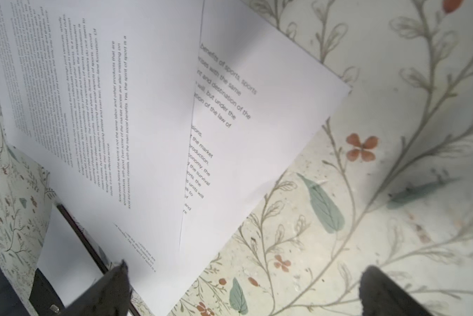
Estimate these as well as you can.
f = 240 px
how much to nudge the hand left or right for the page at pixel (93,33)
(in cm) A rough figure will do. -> 11 cm left
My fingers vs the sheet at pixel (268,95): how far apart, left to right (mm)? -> 13 mm right
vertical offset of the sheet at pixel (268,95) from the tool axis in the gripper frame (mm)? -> 54 mm up
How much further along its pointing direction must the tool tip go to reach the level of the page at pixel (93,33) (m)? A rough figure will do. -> Roughly 0.13 m
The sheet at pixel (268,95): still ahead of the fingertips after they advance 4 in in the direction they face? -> No
